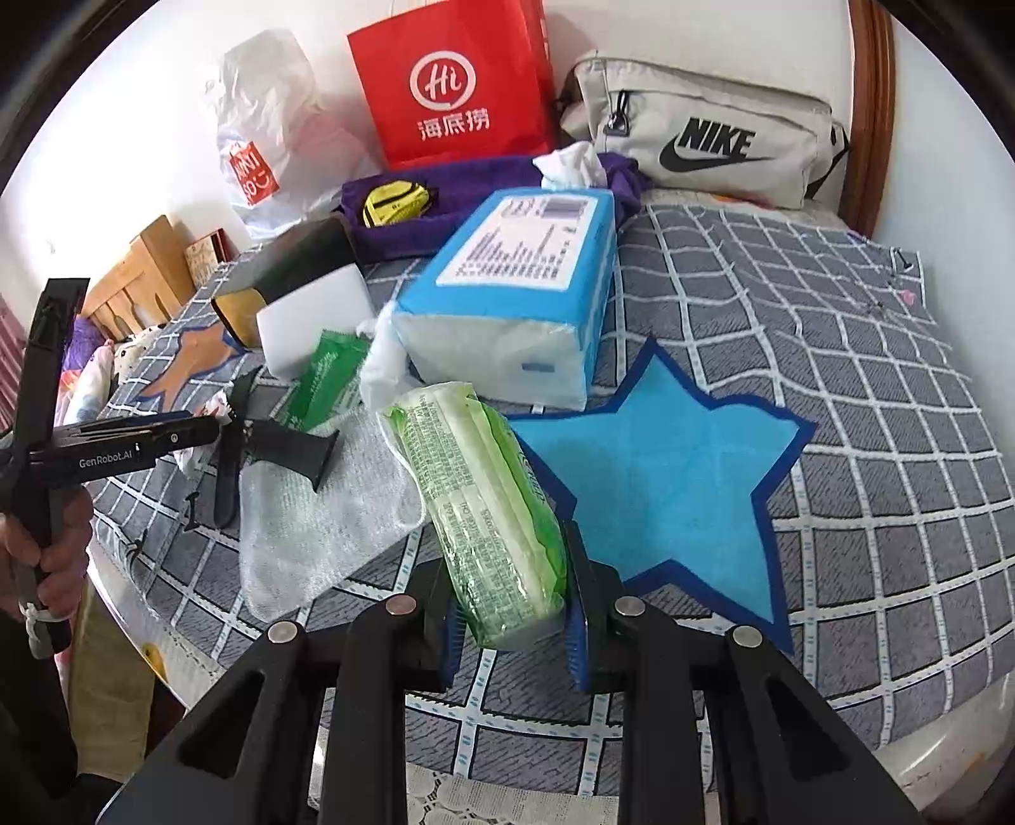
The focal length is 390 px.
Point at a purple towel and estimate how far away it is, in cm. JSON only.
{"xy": [463, 184], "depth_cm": 41.3}
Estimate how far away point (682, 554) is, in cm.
13.5
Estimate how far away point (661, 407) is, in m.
0.18
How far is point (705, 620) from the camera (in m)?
0.12
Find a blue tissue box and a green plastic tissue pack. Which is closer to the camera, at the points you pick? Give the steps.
Blue tissue box: pixel (502, 313), depth ≈ 15.6 cm
Green plastic tissue pack: pixel (498, 531), depth ≈ 9.3 cm
Comparison: 9.3 < 15.6
Closer: green plastic tissue pack
